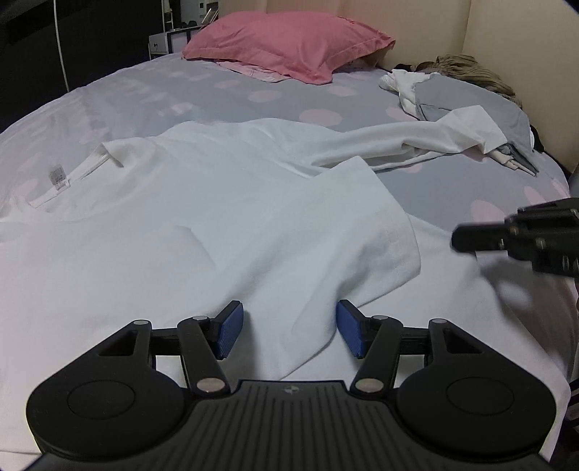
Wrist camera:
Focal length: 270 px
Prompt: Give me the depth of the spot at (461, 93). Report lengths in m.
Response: 0.416

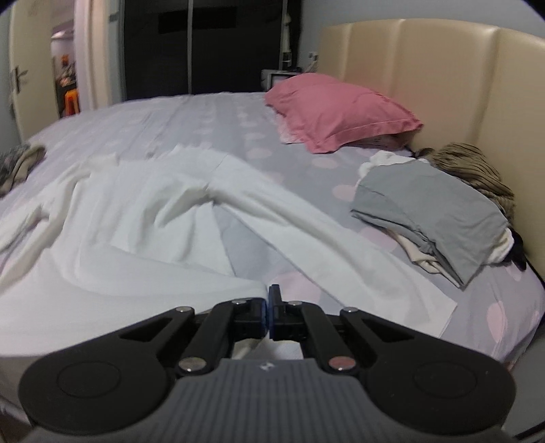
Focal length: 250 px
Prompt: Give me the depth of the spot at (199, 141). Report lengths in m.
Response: 0.739

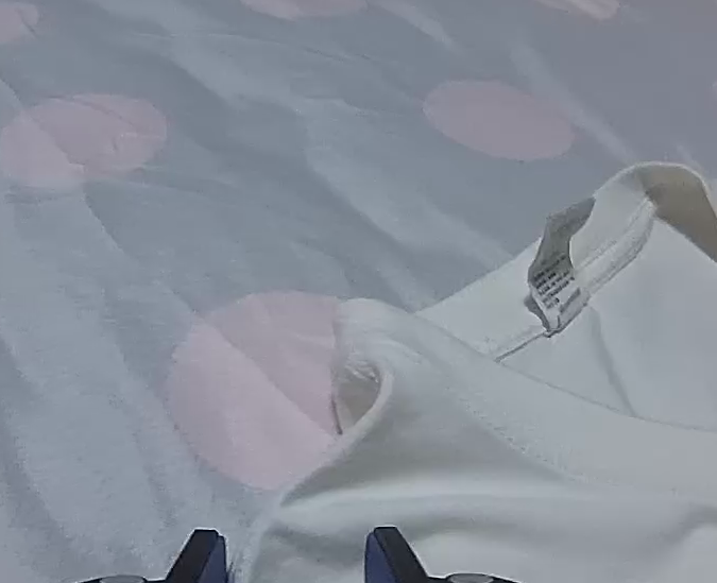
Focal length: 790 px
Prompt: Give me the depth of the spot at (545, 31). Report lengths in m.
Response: 0.423

